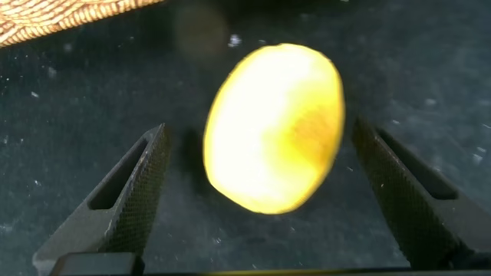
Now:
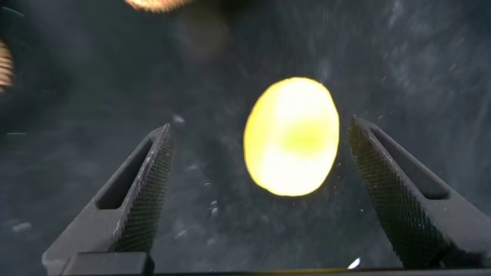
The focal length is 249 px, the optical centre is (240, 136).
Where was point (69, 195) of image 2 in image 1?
[362, 87]
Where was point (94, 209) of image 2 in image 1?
on the gripper
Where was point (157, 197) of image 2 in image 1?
on the gripper
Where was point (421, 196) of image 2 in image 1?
on the gripper
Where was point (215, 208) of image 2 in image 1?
[480, 156]
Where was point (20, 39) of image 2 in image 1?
out of view
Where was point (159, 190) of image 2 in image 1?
on the gripper
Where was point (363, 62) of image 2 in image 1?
out of view
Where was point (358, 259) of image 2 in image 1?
out of view
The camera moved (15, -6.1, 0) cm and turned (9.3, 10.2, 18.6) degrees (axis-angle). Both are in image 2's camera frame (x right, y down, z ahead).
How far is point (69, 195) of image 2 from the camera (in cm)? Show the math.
Same point in image 1: (362, 87)
Lens distortion: small
Corrected for the turn = (362, 87) rotated by (-9.3, -10.2, -18.6) degrees = (296, 103)
Disparity in x = 296 − 69 = 227 px
Pixels from centre = 296 − 240 = 56 px
Depth = (focal length × move right − pixels from centre × move ahead) ÷ disparity = (249 × 15 − 56 × 0) ÷ 227 = (3735 − 0) ÷ 227 = 3735 ÷ 227 = 16.5 cm
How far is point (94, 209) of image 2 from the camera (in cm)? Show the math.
Same point in image 1: it moves with the camera, so can't triangulate
Depth by eye ≈ 8.3 cm
